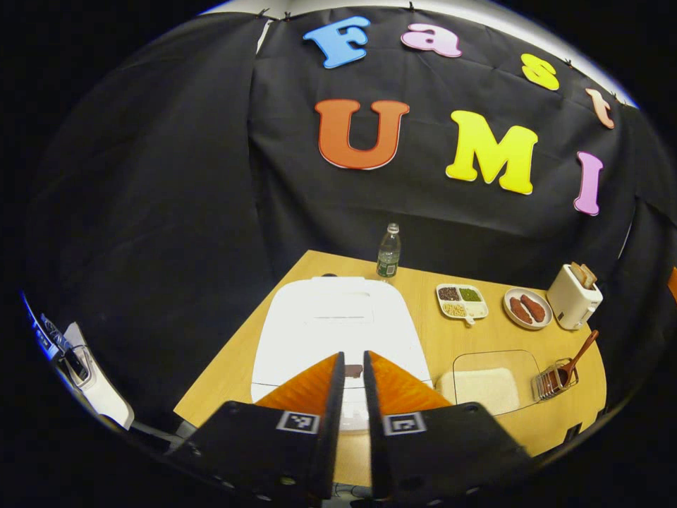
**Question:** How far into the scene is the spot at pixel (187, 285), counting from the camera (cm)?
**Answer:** Its depth is about 63.0 cm.

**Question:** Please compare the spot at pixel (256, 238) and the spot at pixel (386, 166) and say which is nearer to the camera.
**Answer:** The spot at pixel (386, 166), it seems.

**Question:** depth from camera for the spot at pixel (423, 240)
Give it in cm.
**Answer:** 72.2 cm or so.

